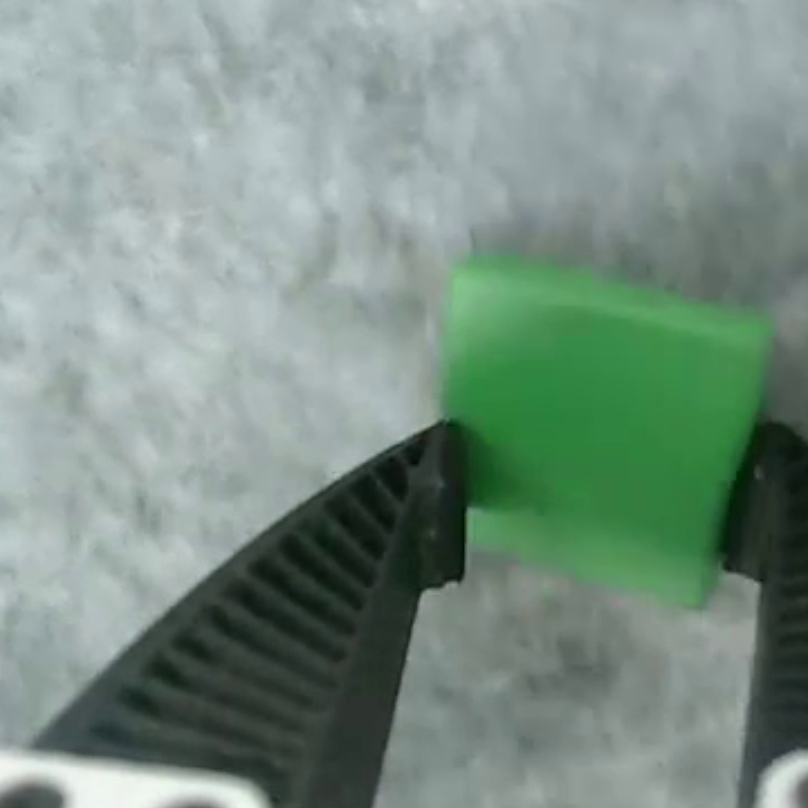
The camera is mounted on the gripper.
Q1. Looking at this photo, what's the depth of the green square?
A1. That's 11.0 centimeters.

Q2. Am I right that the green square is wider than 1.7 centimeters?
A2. Yes

